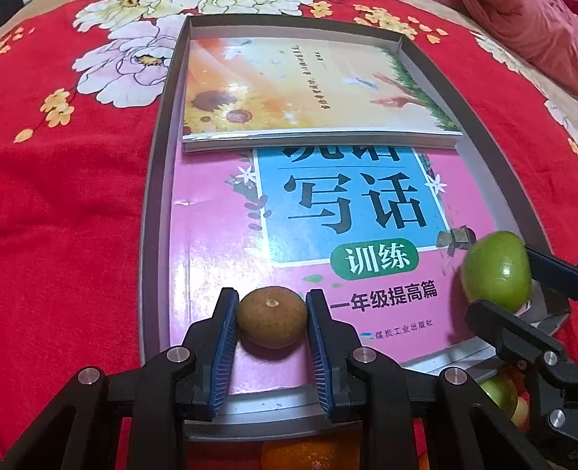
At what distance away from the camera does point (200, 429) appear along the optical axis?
81mm

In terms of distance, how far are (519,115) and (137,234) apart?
383mm

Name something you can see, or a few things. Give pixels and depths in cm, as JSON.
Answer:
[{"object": "sunflower-cover book", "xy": [310, 86], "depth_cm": 20.1}, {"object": "small brown round fruit", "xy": [270, 316], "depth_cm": 10.5}, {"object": "grey tray", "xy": [157, 177], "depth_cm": 13.0}, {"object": "pink book", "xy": [328, 227], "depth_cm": 15.5}]

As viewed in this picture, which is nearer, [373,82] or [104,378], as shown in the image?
[104,378]

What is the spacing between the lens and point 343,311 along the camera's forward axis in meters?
0.136

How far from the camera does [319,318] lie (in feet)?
0.327

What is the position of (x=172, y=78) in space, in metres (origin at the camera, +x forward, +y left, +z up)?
(0.165, 0.075, 0.101)

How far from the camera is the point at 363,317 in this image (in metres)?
0.135

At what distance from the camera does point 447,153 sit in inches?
8.00

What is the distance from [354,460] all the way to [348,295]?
0.076 m

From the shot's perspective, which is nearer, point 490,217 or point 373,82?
point 490,217

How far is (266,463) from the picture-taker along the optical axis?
0.088 meters

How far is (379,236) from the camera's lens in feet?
0.516

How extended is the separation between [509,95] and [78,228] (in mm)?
439

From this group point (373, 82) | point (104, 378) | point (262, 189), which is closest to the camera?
point (104, 378)

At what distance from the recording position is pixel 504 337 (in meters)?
0.097

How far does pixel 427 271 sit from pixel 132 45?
29.8 centimetres

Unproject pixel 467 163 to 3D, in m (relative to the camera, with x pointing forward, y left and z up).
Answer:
(0.201, -0.140, 0.054)
